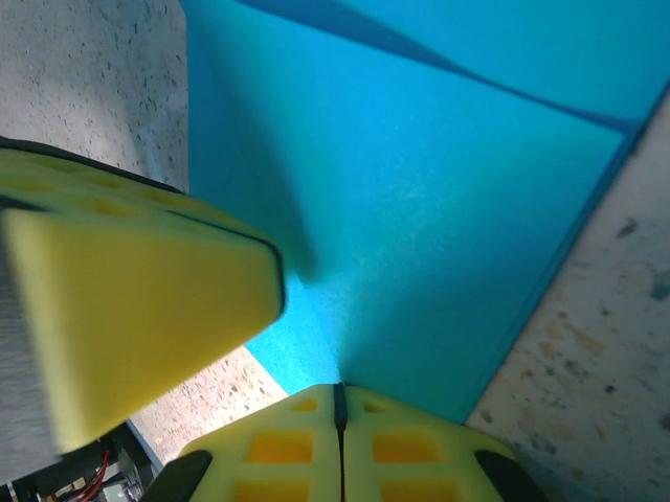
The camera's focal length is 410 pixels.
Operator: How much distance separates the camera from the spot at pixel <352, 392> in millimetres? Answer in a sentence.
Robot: Seen from the camera, the spot at pixel <352, 392> lies at a depth of 85mm.
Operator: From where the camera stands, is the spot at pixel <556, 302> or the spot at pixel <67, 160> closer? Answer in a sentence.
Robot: Of the spot at pixel <556, 302> and the spot at pixel <67, 160>, the one in front from the camera's view is the spot at pixel <556, 302>.
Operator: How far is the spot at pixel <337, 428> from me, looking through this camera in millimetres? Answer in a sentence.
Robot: Measured from the camera, the spot at pixel <337, 428> is 70mm away.
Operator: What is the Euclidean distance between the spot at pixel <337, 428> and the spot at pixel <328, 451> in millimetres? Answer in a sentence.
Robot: As the crow flies, the spot at pixel <337, 428> to the spot at pixel <328, 451> is 7mm.
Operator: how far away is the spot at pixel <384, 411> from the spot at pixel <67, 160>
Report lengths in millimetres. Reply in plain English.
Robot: Straight-line distance, the spot at pixel <67, 160> to the spot at pixel <384, 411>: 86mm.
